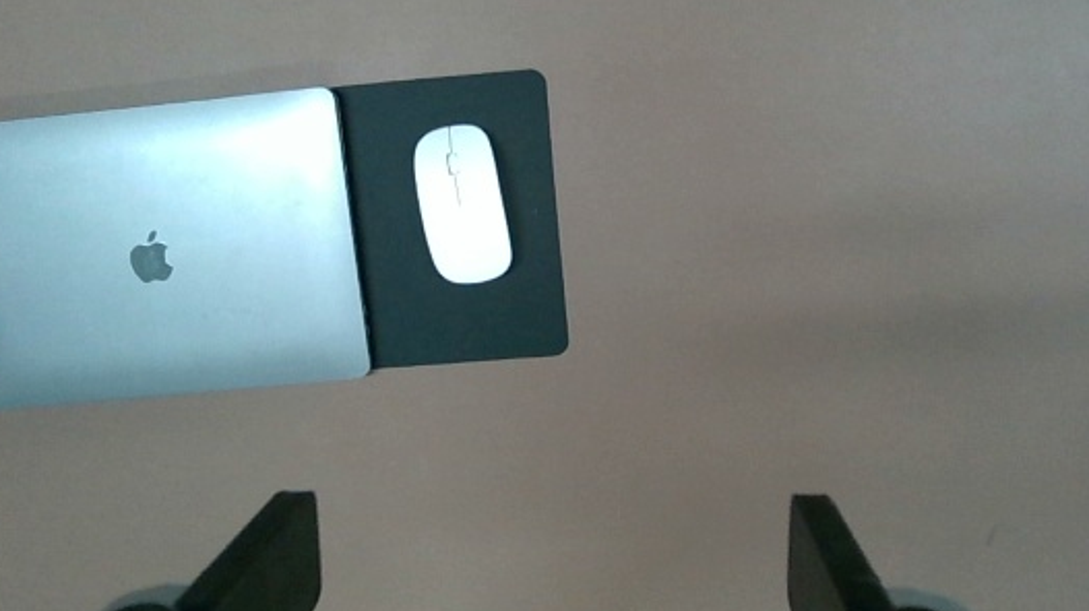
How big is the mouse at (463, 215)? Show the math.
Physical span ≈ 11.3 cm
Edges: (446, 126), (476, 282)
Span in the image = √((476 - 446)² + (282 - 126)²) = 159 px
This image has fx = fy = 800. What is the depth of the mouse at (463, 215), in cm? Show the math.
Depth = focal length · physical span / span in the image = 800 · 11.3 / 159 = 56.9 cm
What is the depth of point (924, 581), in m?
0.605
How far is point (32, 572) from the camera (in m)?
0.618
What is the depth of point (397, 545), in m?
0.610
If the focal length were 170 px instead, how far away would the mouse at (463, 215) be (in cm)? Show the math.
Depth = focal length · physical span / span in the image = 170 · 11.3 / 159 = 12.1 cm
